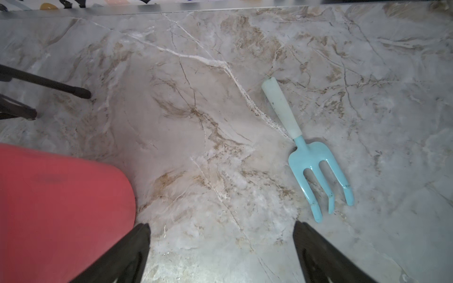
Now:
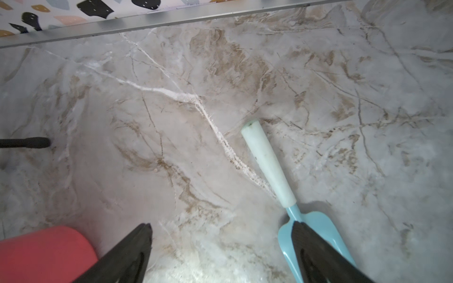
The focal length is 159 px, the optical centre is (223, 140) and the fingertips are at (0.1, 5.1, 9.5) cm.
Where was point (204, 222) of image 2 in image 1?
[229, 156]
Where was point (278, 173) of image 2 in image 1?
[289, 113]
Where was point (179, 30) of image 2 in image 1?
[212, 15]
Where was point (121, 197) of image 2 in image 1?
[156, 139]
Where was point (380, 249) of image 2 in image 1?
[360, 169]
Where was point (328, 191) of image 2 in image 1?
[324, 130]
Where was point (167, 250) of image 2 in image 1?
[197, 179]
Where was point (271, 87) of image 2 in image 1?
[283, 58]
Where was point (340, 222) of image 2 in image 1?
[333, 152]
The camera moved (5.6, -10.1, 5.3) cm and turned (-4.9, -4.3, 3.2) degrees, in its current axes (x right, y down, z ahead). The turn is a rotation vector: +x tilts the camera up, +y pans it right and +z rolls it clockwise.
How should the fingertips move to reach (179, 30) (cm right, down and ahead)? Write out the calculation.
In image 1: (212, 15)
Lens distortion: small
Without the rotation = (212, 15) rotated by (4.9, 4.3, -3.2) degrees = (216, -7)
Parallax in x = 216 - 179 = 37 px
Pixels from centre = 216 - 223 = -7 px
Depth = (focal length · move right - pixels from centre · move ahead) / parallax = (159 · 5.6 - (-7) · 5.3) / 37 = (890.4 - (-37.1)) / 37 = 927.5 / 37 = 25.1 cm
Right of the camera ≈ -6.9 cm
Down from the camera ≈ -16.2 cm
Offset = (right, down, depth) - fingertips = (-6.9, -16.2, 25.1) - (0.1, 5.1, 9.5) = (-7.0, -21.3, 15.6) cm
If I closed now, would that point be between the fingertips? no
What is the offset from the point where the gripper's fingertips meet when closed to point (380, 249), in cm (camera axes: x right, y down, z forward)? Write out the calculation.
In image 1: (360, 169)
Lens distortion: small
Without the rotation = (360, 169) rotated by (4.9, 4.3, -3.2) degrees = (382, 148)
Parallax in y = 148 - 249 = -101 px
Pixels from centre = 148 - 140 = 8 px
Depth = (focal length · move down - pixels from centre · move ahead) / parallax = (159 · (-10.1) - 8 · 5.3) / (-101) = (-1605.9 - 42.4) / (-101) = -1648.3 / (-101) = 16.3 cm
Right of the camera ≈ 16.2 cm
Down from the camera ≈ 10.5 cm
Offset = (right, down, depth) - fingertips = (16.2, 10.5, 16.3) - (0.1, 5.1, 9.5) = (16.1, 5.4, 6.8) cm
If I closed now, would that point be between the fingertips? no
